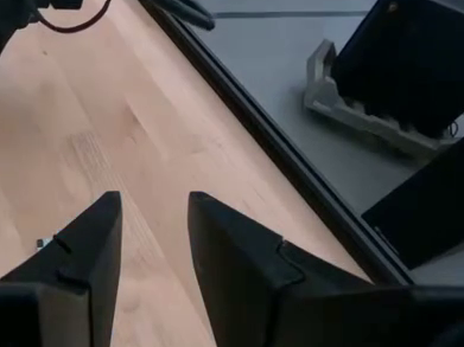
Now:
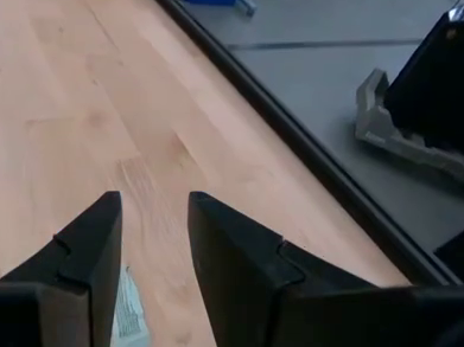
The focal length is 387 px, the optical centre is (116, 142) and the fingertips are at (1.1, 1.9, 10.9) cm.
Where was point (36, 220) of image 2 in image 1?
out of view
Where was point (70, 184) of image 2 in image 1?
[19, 159]
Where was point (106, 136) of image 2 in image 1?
[56, 110]
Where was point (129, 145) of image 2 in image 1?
[82, 118]
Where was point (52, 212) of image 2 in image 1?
[1, 189]
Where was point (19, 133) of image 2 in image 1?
out of view
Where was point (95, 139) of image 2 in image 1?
[45, 112]
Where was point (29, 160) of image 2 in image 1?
out of view
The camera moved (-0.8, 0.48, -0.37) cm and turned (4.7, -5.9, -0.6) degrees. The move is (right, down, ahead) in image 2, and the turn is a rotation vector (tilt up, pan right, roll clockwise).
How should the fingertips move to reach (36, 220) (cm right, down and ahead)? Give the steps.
Same point in image 1: out of view, so can't triangulate
Depth by eye ≈ 28.2 cm
Right of the camera = (x − centre x) × depth ÷ focal length = (36 − 116) × 28.2 ÷ 387 = -5.8 cm
Down from the camera = (y − centre y) × depth ÷ focal length = (220 − 142) × 28.2 ÷ 387 = 5.7 cm
From the fingertips = (right, down, depth) − fingertips = (-5.8, 5.7, 28.2) − (1.1, 1.9, 10.9) = (-6.9, 3.8, 17.3) cm
Is that point where the fingertips would close? no
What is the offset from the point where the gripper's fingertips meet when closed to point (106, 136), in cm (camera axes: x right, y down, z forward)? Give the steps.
Same point in image 1: (56, 110)
Lens distortion: small
With the camera's turn undone = (56, 110) rotated by (-4.7, 5.9, 0.6) degrees = (97, 142)
Disparity in x = 97 − 106 = -9 px, too small to triangulate
Depth by eye ≈ 35.9 cm
Right of the camera = (x − centre x) × depth ÷ focal length = (106 − 116) × 35.9 ÷ 387 = -0.9 cm
Down from the camera = (y − centre y) × depth ÷ focal length = (136 − 142) × 35.9 ÷ 387 = -0.6 cm
From the fingertips = (right, down, depth) − fingertips = (-0.9, -0.6, 35.9) − (1.1, 1.9, 10.9) = (-2.0, -2.5, 25.0) cm
Is that point where the fingertips would close? no
